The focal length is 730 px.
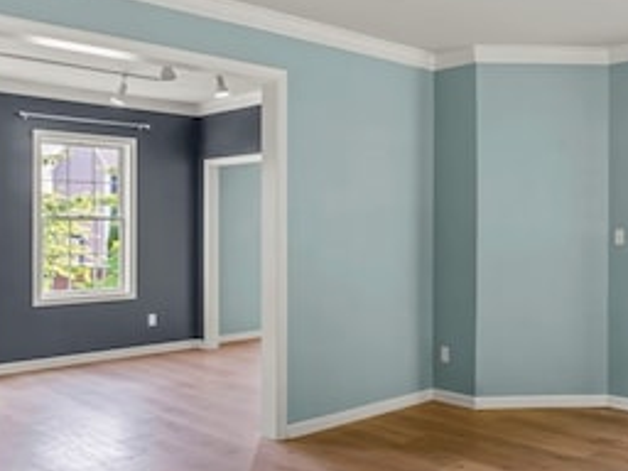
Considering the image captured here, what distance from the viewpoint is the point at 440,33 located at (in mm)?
4876

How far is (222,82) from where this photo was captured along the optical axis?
602cm

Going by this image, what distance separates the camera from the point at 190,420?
543 cm

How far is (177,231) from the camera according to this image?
8535 millimetres

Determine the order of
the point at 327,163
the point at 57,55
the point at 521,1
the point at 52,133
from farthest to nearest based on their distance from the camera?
the point at 52,133, the point at 57,55, the point at 327,163, the point at 521,1

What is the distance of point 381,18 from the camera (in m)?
4.62

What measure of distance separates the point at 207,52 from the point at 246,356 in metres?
4.16

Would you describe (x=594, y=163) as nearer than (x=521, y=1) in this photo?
No

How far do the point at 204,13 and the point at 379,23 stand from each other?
1.07m

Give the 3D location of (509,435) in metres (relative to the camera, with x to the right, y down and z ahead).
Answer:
(1.25, 1.28, 4.50)

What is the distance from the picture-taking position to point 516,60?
5109 mm

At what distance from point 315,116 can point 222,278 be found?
13.4 feet

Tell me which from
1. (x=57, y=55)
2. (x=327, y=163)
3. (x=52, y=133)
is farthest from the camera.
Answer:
(x=52, y=133)

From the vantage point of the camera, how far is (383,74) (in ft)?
17.3

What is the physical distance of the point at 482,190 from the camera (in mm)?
5189

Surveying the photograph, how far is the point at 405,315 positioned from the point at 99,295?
12.3ft

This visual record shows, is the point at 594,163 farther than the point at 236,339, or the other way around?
the point at 236,339

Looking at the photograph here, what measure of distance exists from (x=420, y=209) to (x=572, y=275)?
1.25 m

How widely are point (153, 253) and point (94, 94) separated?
1720 mm

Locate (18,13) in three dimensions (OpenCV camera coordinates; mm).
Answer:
(-1337, -1052, 3862)

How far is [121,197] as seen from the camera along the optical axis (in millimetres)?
8230

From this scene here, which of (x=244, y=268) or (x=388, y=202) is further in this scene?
(x=244, y=268)

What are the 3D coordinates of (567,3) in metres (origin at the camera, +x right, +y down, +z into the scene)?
(1.48, -1.36, 4.04)
